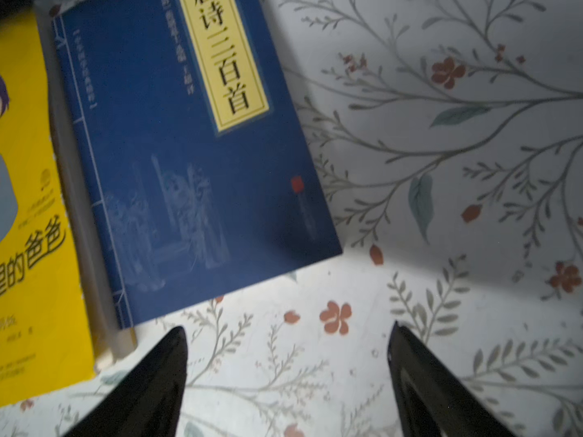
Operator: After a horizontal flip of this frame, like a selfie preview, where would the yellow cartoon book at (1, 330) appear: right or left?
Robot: Right
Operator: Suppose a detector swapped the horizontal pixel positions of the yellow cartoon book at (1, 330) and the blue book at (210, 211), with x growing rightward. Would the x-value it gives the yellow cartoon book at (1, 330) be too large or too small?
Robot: Too large
